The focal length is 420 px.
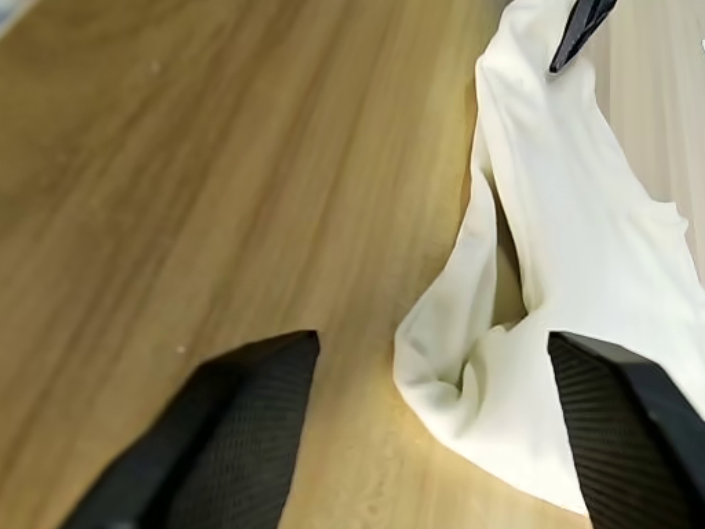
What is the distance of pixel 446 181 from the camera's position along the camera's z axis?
0.225 m

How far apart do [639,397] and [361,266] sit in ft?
0.412

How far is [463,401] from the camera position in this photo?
6.29 inches

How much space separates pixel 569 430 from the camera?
85mm

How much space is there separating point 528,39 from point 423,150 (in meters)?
0.108

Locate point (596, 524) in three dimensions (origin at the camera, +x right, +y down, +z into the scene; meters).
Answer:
(0.045, 0.048, 0.069)

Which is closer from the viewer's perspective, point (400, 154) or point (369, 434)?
point (369, 434)

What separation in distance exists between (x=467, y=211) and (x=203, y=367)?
17.6 cm

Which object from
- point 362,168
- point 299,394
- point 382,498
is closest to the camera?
point 299,394

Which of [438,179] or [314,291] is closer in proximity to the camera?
[314,291]

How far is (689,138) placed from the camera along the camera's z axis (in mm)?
440

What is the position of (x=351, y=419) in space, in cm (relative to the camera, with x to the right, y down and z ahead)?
(0.0, 5.7, 14.9)

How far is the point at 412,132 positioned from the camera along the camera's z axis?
22.5 centimetres

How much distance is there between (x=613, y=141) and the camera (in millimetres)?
318

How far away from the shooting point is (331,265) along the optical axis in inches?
6.63

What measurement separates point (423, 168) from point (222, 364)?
172mm

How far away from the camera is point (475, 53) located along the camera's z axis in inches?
11.00

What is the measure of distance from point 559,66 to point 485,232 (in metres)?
0.122

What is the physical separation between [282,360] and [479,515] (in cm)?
13.5

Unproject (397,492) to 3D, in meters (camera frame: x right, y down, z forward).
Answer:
(0.016, 0.085, 0.147)

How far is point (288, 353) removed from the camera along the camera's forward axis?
84mm

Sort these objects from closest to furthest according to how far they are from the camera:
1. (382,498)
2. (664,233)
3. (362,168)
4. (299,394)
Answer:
(299,394) < (382,498) < (362,168) < (664,233)

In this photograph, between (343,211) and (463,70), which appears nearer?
(343,211)
